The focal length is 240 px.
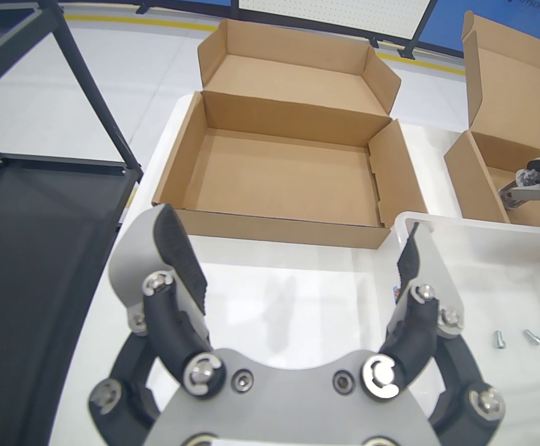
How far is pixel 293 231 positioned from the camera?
0.294 meters

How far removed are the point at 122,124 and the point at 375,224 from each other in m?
1.232

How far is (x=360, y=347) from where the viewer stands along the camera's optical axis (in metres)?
0.272

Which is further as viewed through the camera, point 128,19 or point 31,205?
point 128,19

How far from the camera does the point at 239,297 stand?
0.952 ft

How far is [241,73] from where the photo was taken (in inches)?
16.89

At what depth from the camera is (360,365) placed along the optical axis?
0.063 m

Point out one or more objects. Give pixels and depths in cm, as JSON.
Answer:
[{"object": "tray", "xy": [493, 228], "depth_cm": 26.0}]

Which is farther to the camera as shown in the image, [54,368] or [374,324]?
[54,368]

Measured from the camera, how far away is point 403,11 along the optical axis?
1.507 metres

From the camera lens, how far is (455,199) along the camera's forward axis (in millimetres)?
392

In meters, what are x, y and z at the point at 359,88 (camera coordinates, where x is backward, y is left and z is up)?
(-0.451, -0.174, 0.264)

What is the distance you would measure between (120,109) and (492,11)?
247.9 cm

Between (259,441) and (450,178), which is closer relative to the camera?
(259,441)

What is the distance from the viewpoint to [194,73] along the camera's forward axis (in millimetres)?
1353

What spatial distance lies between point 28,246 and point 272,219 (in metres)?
0.531

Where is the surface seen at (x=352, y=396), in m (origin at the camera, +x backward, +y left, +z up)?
(-0.059, -0.020, -0.043)

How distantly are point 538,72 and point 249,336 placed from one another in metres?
0.750
